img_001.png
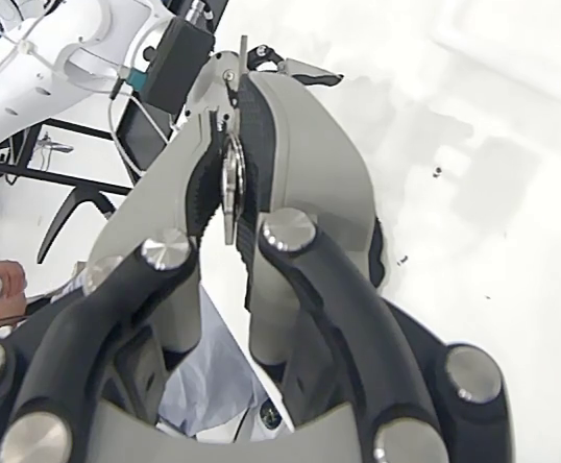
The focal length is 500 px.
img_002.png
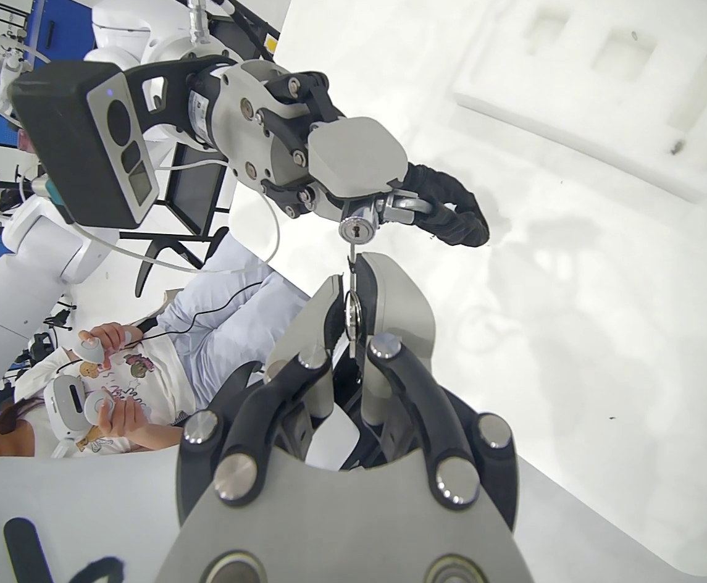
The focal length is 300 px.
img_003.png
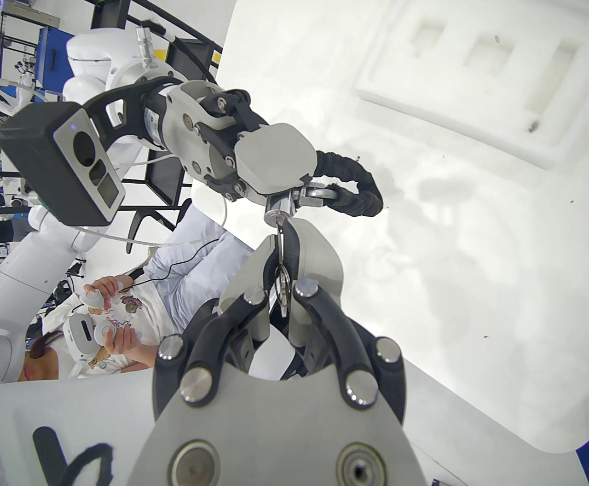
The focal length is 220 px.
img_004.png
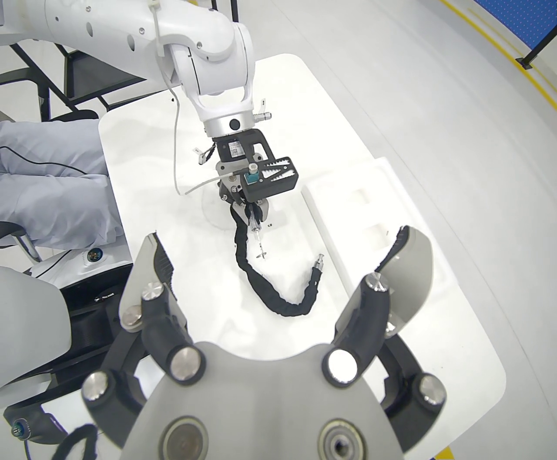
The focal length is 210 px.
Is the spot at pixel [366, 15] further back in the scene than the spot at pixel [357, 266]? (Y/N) Y
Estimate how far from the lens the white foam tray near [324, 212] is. About 0.434m
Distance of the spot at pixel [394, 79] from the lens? About 1.458m
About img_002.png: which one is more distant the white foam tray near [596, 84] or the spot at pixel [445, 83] The spot at pixel [445, 83]
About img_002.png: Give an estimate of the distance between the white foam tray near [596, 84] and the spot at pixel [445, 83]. About 0.196m
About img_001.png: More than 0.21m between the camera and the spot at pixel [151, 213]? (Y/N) N
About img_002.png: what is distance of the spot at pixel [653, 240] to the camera About 0.304m
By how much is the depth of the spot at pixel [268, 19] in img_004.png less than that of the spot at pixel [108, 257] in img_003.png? 1.055m
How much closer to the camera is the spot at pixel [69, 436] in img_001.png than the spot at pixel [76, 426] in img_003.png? 0.158m
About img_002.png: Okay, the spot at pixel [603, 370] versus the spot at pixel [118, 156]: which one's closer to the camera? The spot at pixel [118, 156]
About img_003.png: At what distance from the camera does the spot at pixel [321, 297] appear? About 0.079m
